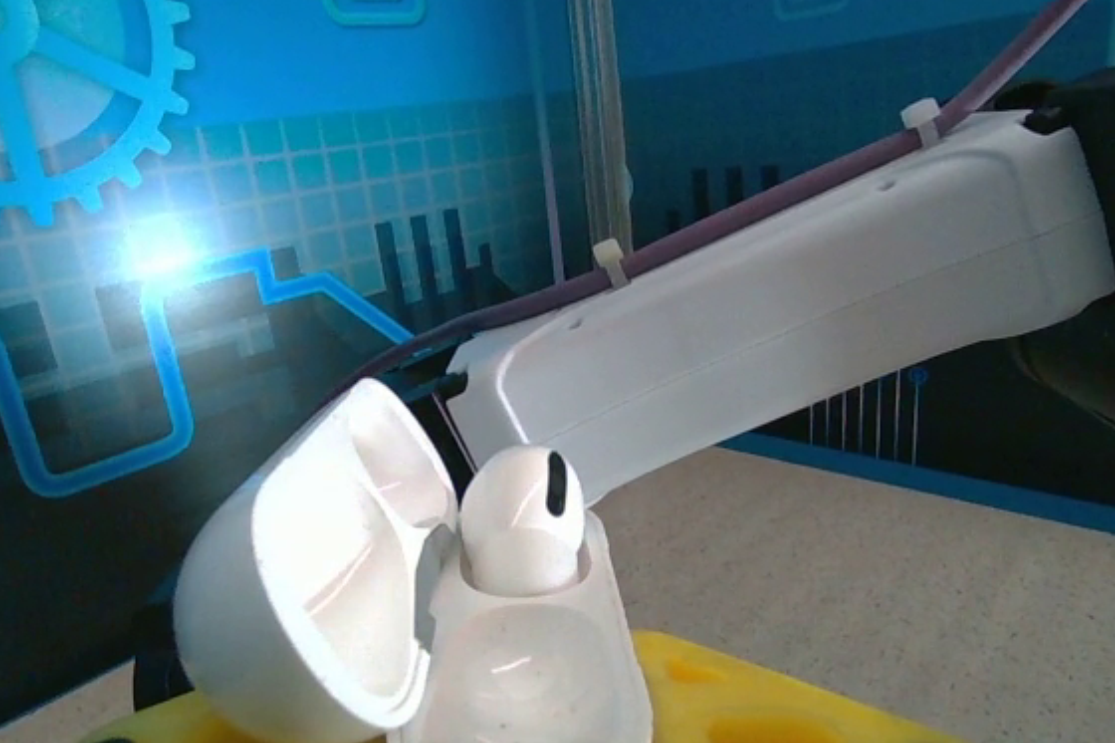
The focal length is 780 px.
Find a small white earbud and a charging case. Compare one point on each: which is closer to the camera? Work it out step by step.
Small white earbud: at (524, 498), depth ≈ 8.5 cm
Charging case: at (335, 624), depth ≈ 5.8 cm
Depths: 5.8 < 8.5
Closer: charging case
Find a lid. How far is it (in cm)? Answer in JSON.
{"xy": [307, 578], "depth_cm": 5.7}
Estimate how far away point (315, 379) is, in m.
0.737
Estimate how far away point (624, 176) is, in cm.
93.2
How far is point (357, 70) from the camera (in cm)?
72.5
